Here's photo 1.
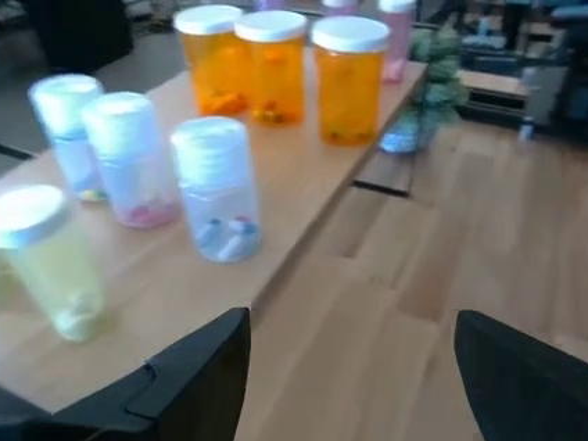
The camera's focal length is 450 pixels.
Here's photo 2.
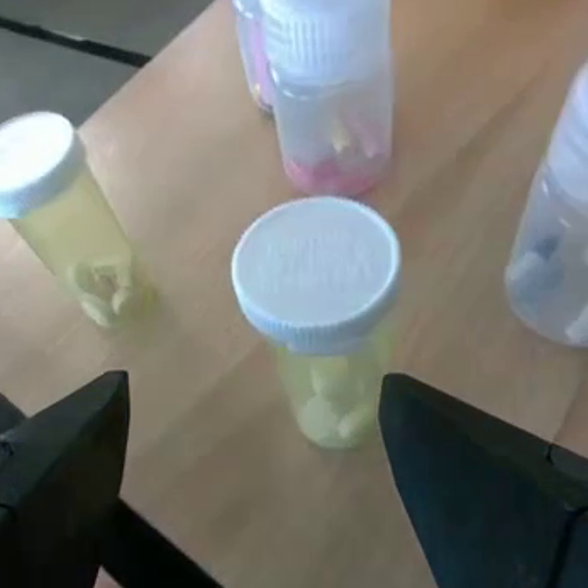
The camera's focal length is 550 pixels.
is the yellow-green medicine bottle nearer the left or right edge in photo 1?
left
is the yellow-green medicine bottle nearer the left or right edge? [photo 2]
left
